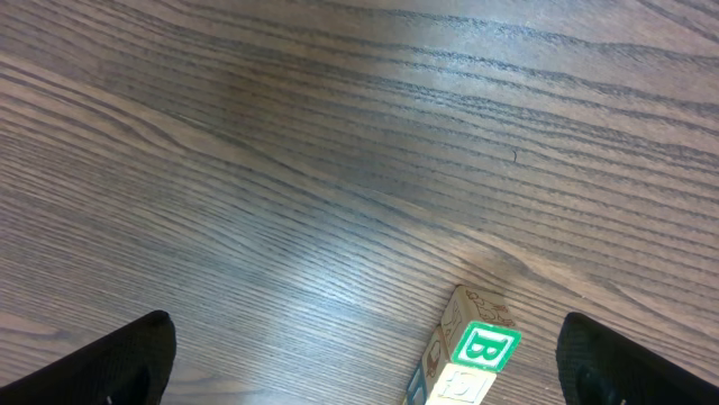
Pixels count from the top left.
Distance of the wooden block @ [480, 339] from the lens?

Around 188mm

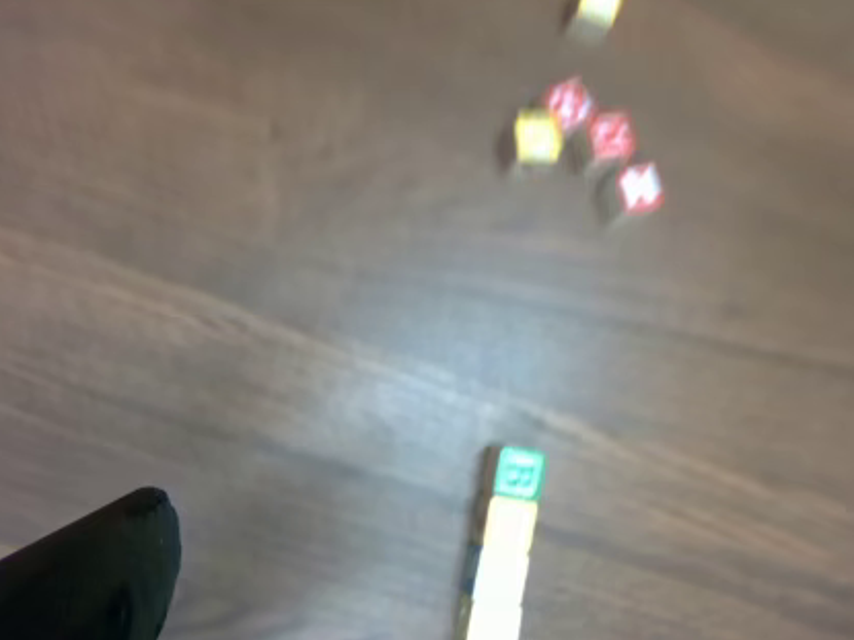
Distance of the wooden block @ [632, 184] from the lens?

Around 477mm

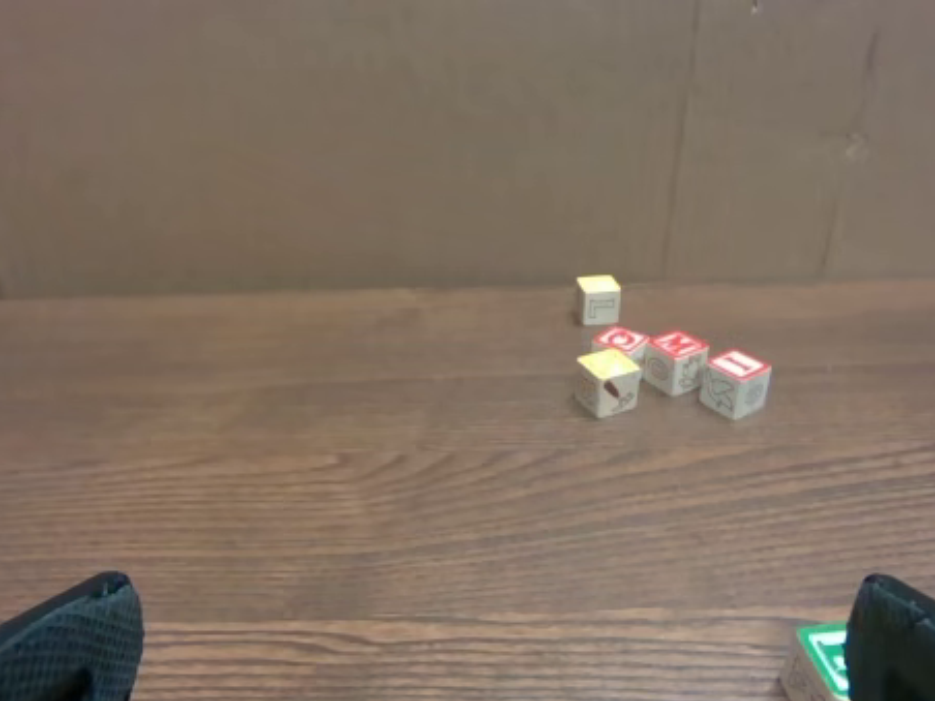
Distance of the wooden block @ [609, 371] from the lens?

Around 421mm

